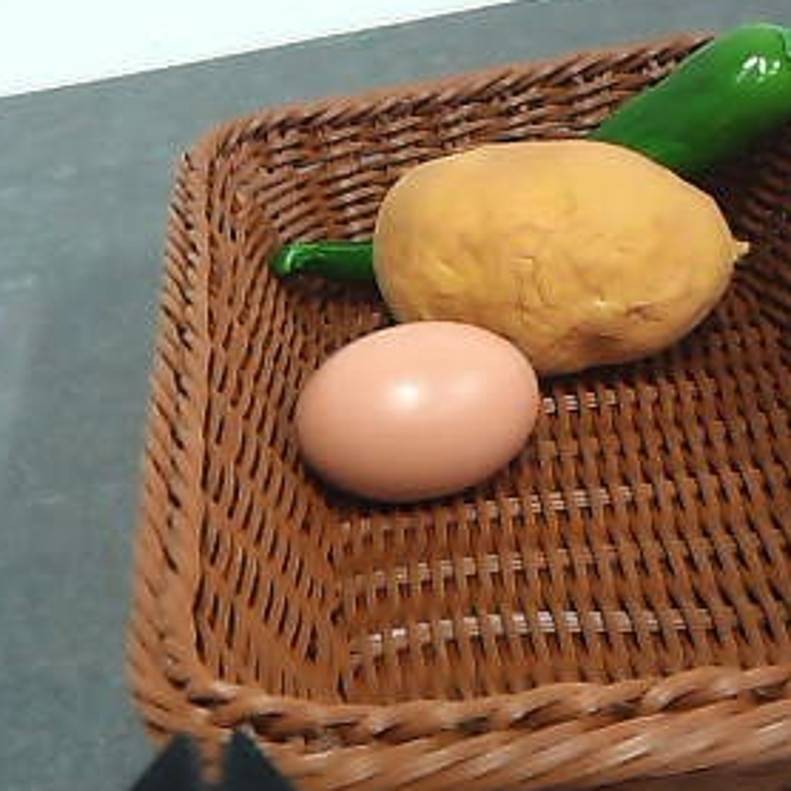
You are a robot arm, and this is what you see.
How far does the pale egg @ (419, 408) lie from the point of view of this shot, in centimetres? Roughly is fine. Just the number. 30
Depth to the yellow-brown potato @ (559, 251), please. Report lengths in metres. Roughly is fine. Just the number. 0.32
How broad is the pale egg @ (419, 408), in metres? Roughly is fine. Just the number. 0.06
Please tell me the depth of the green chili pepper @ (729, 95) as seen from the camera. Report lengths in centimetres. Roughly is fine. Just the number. 36
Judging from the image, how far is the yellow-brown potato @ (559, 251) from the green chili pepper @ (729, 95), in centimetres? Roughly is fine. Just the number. 9
